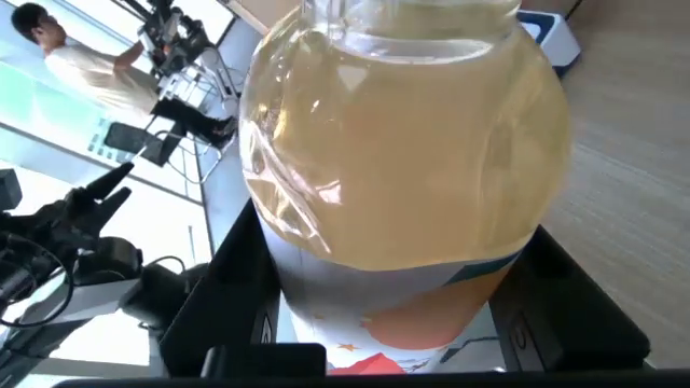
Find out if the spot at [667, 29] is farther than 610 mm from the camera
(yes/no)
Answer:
No
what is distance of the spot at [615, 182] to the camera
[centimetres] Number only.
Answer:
33.5
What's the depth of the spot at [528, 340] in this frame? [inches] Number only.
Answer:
3.1
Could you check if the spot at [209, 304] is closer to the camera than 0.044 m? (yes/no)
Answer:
No
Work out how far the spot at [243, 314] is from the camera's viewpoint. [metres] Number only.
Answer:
0.074
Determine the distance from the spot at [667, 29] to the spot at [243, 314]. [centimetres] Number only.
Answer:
49.9
